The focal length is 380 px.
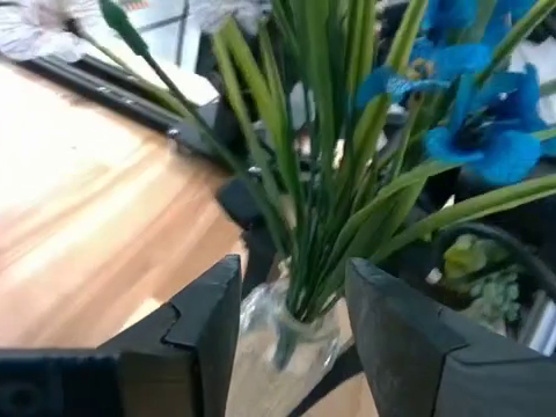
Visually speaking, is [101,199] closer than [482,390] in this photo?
No

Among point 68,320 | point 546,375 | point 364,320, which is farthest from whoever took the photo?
point 68,320

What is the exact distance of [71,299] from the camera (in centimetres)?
29.1

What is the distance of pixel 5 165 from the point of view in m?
0.363

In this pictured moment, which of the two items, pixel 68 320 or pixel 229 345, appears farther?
pixel 68 320

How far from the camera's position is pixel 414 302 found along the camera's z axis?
7.7 centimetres

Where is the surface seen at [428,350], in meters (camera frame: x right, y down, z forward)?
(0.025, 0.024, 0.064)

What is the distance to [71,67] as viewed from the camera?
1.633 ft

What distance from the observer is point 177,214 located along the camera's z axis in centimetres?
38.4

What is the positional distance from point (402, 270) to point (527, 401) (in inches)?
6.51

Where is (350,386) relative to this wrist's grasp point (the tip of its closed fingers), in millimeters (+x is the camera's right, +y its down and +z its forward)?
(53, 127, 199)

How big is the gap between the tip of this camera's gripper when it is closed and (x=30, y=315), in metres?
0.259

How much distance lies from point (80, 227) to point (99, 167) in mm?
89

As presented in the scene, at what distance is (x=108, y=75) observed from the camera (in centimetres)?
50.6

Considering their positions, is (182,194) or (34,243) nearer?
(34,243)

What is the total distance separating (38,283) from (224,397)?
277 mm

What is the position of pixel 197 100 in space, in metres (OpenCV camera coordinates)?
(-0.117, -0.157, 0.540)

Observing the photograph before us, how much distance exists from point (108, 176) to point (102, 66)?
0.216 m

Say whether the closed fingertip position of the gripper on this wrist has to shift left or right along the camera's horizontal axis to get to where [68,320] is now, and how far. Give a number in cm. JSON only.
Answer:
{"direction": "left", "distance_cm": 16.6}

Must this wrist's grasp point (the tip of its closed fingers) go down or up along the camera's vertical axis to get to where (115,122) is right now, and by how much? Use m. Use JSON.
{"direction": "up", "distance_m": 0.129}

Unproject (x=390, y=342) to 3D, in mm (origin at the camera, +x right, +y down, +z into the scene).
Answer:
(23, 27, 77)

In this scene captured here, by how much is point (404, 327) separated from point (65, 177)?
393mm

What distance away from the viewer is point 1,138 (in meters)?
0.387

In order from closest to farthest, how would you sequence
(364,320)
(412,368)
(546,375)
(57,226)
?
(546,375) < (412,368) < (364,320) < (57,226)

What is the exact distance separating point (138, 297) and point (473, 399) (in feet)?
0.981

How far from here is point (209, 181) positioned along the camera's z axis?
43.4 cm

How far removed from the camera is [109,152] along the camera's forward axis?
423 millimetres
